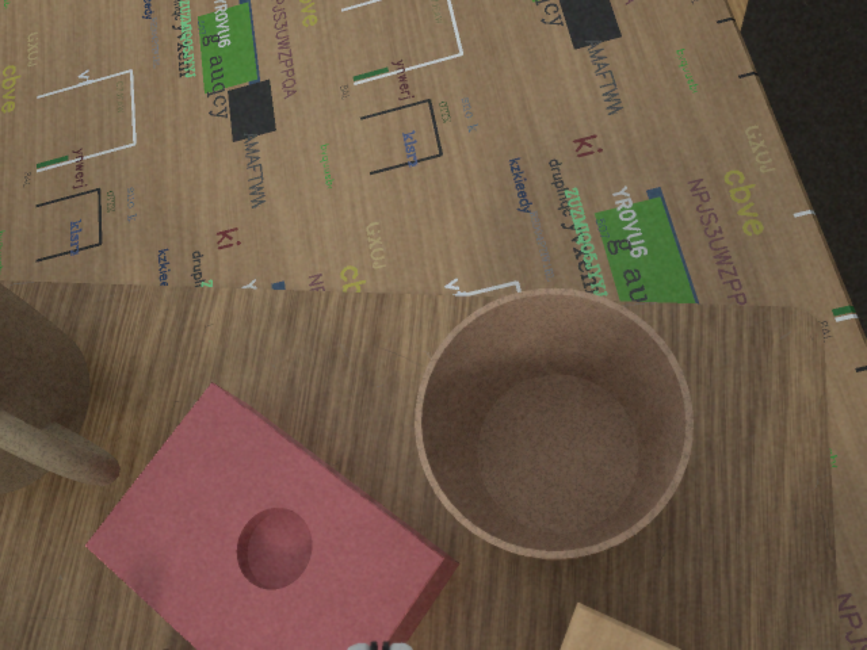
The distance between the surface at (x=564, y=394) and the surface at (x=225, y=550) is 0.12 metres.
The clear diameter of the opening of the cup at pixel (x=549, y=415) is 0.07 metres.
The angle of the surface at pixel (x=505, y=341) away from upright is 10 degrees.
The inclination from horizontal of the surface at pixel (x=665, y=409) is 81 degrees.
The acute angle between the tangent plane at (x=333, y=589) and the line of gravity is 90 degrees.
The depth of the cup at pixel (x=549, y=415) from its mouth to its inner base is 0.05 metres.
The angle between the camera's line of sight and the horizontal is 67 degrees.
